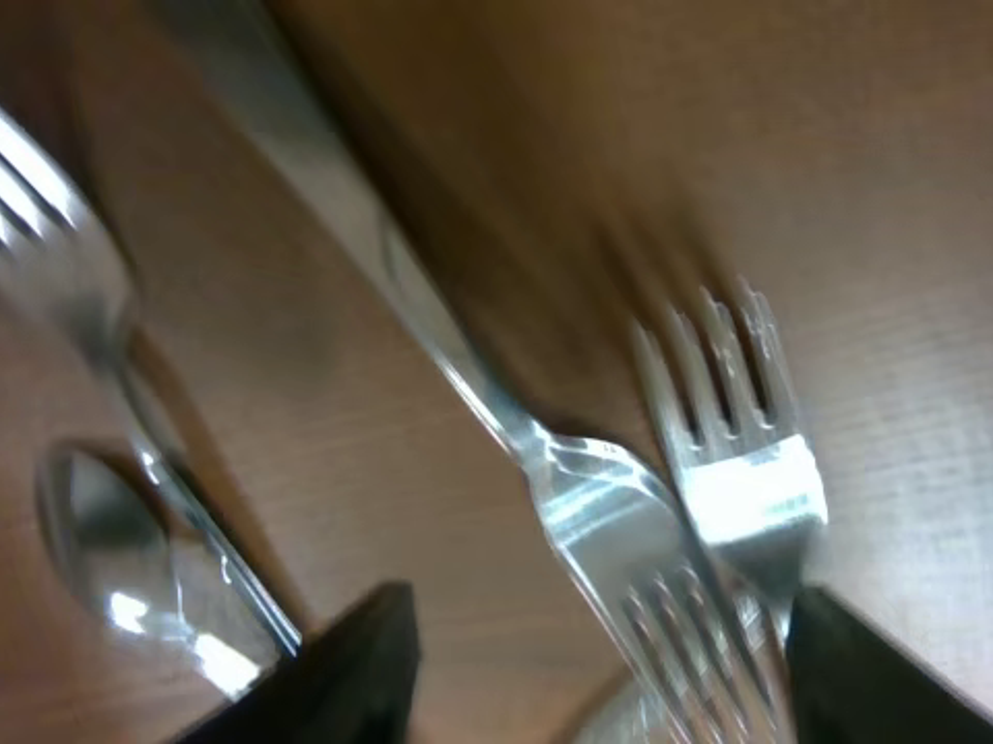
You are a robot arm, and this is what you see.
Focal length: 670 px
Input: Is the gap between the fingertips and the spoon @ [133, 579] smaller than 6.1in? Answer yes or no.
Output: yes
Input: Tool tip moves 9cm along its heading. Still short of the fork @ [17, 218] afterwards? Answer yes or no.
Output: no
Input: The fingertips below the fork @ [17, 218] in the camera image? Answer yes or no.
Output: yes
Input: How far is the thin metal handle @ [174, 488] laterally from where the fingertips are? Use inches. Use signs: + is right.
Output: -3.4
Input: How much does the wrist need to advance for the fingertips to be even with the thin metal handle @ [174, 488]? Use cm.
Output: 4.1
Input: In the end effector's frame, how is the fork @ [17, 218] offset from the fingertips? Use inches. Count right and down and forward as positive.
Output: (-4.0, -1.9, 1.7)
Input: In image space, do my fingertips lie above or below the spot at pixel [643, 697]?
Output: above
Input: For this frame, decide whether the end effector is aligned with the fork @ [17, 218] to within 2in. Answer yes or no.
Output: no
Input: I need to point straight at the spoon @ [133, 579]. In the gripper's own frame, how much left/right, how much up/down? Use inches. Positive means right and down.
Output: (-3.9, 1.2)
